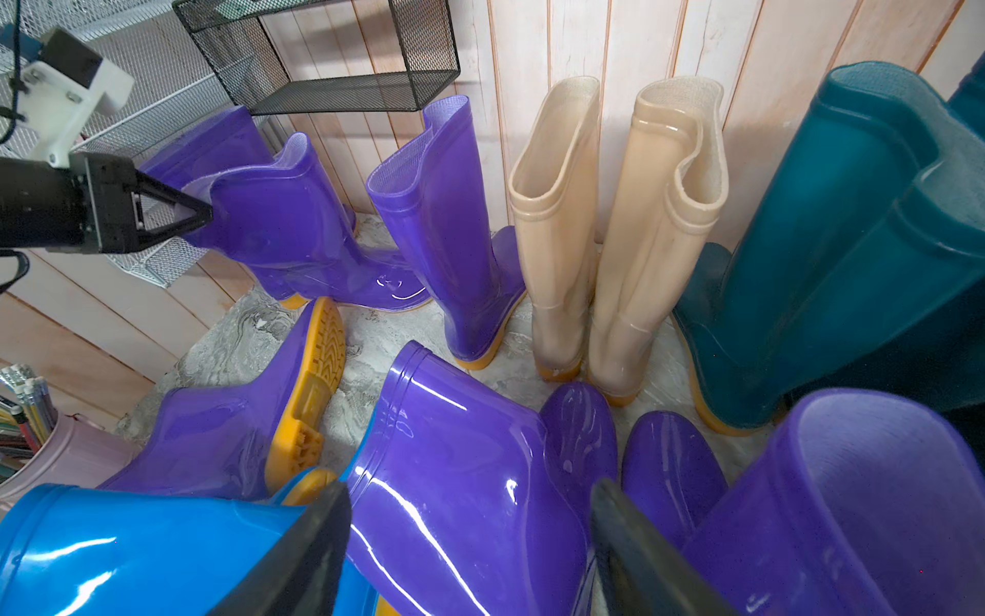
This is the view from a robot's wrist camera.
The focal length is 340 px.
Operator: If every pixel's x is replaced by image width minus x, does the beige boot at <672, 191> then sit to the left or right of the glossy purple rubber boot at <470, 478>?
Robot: left
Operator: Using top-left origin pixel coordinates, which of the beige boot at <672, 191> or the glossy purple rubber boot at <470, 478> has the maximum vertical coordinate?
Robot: the glossy purple rubber boot
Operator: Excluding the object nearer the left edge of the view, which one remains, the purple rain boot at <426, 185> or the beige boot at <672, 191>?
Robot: the beige boot
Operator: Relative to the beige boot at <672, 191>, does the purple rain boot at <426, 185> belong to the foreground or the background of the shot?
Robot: the background
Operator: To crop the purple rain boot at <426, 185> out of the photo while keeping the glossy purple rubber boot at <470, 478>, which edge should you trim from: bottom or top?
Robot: top
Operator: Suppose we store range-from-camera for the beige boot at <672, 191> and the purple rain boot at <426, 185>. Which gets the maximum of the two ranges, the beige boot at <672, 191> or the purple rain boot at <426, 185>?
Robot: the purple rain boot
